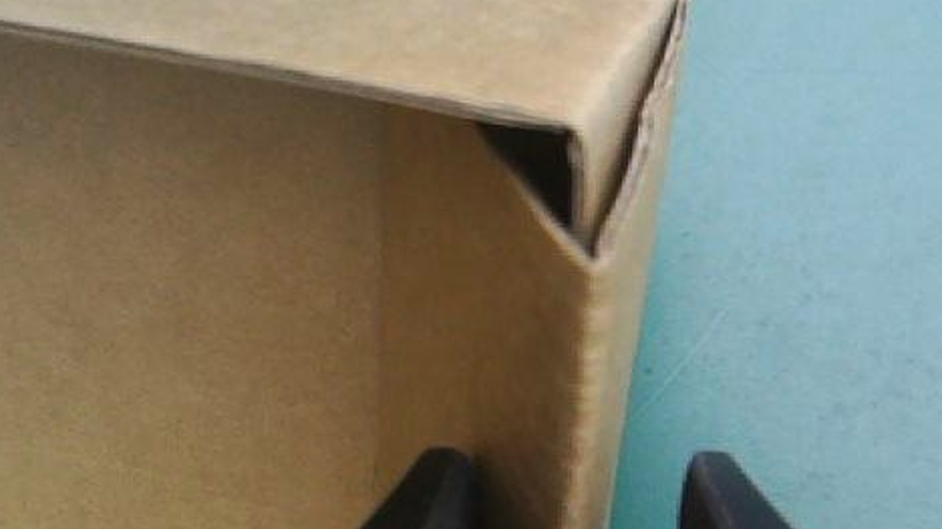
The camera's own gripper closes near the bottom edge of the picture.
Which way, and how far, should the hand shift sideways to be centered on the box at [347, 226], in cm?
left by 4.3
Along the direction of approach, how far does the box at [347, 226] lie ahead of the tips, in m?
0.075
